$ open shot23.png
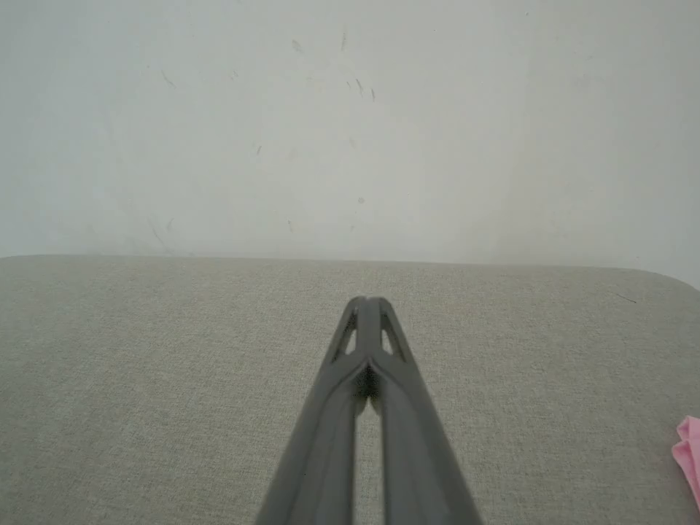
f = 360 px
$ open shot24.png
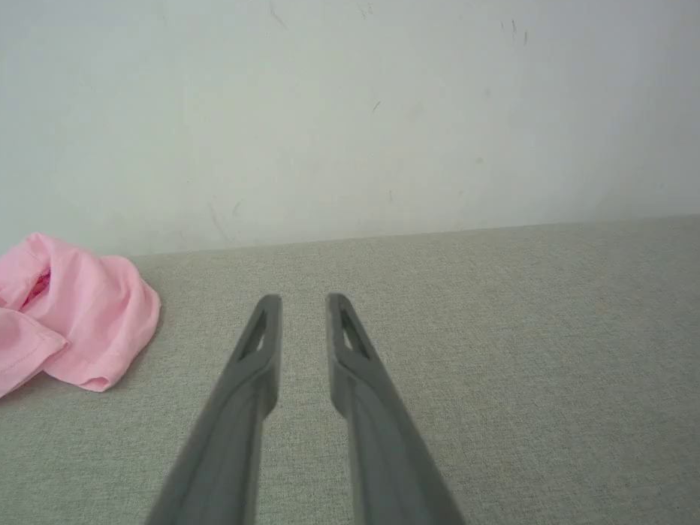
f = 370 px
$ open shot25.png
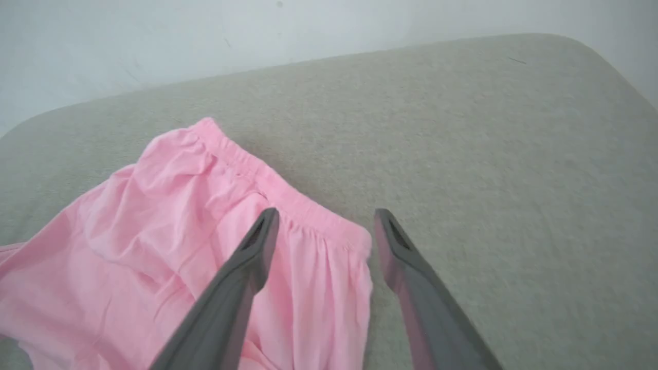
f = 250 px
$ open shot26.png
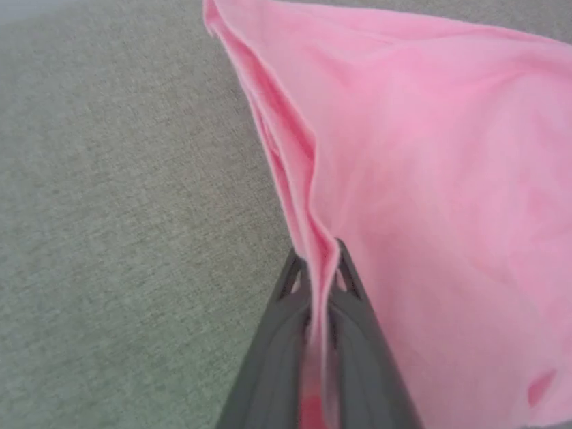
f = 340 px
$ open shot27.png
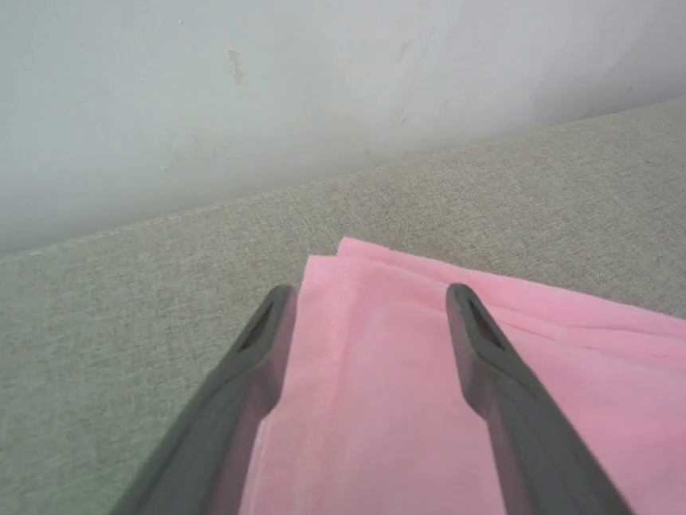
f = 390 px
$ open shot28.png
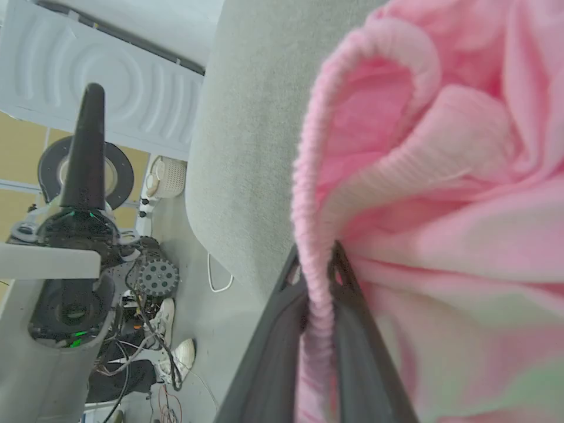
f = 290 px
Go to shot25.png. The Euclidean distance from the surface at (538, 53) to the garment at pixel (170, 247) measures forty-five centimetres.
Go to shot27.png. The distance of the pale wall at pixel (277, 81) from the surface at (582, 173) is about nineteen centimetres.
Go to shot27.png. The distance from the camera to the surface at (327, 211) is nineteen centimetres.
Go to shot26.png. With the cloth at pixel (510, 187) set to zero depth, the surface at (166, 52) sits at four centimetres.
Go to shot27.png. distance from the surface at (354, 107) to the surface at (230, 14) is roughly ten centimetres
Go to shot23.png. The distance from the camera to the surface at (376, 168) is fifty-four centimetres.
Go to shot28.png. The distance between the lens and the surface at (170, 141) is one hundred fifty-six centimetres.
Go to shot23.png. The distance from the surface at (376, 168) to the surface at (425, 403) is fifty centimetres.
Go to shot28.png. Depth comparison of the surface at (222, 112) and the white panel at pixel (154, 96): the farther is the white panel at pixel (154, 96).
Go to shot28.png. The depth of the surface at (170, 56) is one hundred forty-seven centimetres.
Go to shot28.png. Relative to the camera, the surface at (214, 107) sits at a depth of thirty-nine centimetres.
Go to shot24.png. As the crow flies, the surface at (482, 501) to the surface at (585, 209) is fifty-six centimetres.
